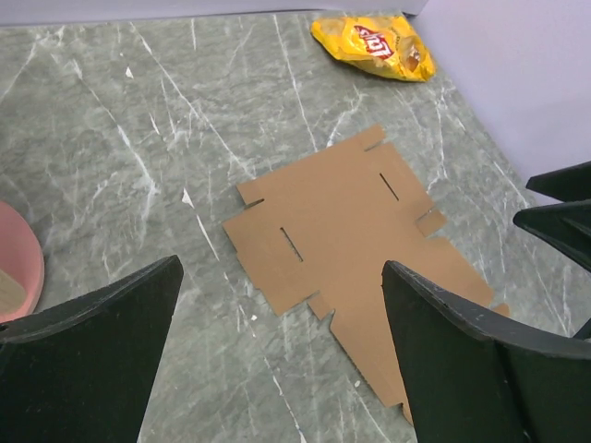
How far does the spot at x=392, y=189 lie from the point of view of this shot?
557 mm
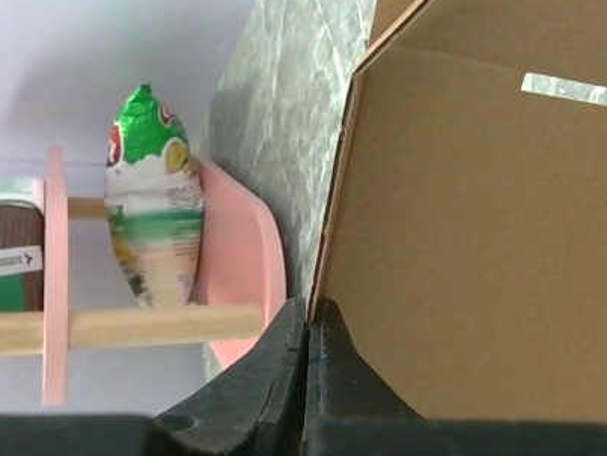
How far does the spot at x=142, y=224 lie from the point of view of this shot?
641 mm
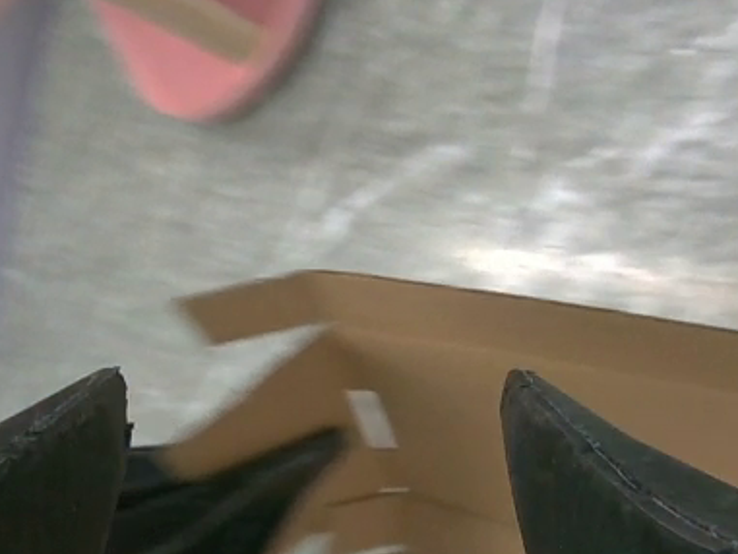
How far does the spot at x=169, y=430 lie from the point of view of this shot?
522 mm
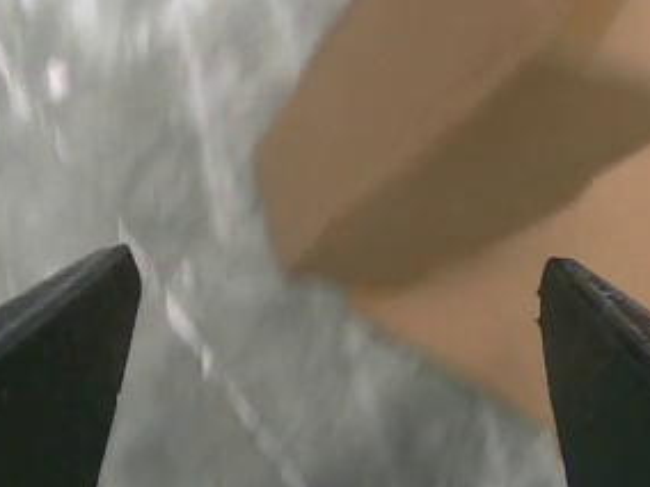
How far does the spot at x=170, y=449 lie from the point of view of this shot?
215 mm
